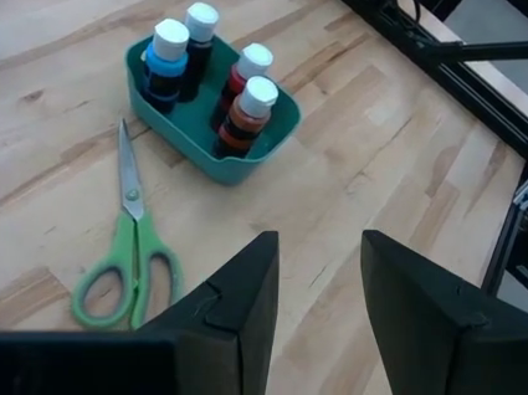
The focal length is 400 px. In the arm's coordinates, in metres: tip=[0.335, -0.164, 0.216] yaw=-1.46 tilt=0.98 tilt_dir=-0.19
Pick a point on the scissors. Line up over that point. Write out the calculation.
Scissors: pixel (137, 246)
Going straight down, the gripper lands at: (170, 358)
Error right in the image ≈ -0.037 m
Error up in the image ≈ 0.080 m
Image right, in the arm's axes = (cos(yaw), sin(yaw)) = (cos(-1.46), sin(-1.46)) = (0.111, -0.994)
Image up, in the arm's axes = (-sin(yaw), cos(yaw)) = (0.994, 0.111)
Move = error right * image right + error up * image up = -0.037 * (0.111, -0.994) + 0.080 * (0.994, 0.111) = (0.075, 0.046) m
New position = tip + move = (0.335, -0.164) + (0.075, 0.046) = (0.410, -0.118) m
Distance to move = sqrt(0.075^2 + 0.046^2) = 0.088 m
Lined up to begin with (within 0.02 m)? 0.088 >= 0.02, so no
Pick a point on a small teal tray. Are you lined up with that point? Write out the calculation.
Small teal tray: pixel (189, 140)
Going straight down, the gripper lands at: (170, 358)
Error right in the image ≈ -0.014 m (as if seen from straight overhead; perspective puts the point's pixel right of the landing spot)
Error up in the image ≈ 0.170 m
Image right, in the arm's axes = (cos(yaw), sin(yaw)) = (cos(-1.46), sin(-1.46)) = (0.111, -0.994)
Image up, in the arm's axes = (-sin(yaw), cos(yaw)) = (0.994, 0.111)
Move = error right * image right + error up * image up = -0.014 * (0.111, -0.994) + 0.170 * (0.994, 0.111) = (0.167, 0.033) m
New position = tip + move = (0.335, -0.164) + (0.167, 0.033) = (0.502, -0.131) m
Distance to move = sqrt(0.167^2 + 0.033^2) = 0.170 m
Lined up (within 0.02 m)? 0.170 >= 0.02, so no
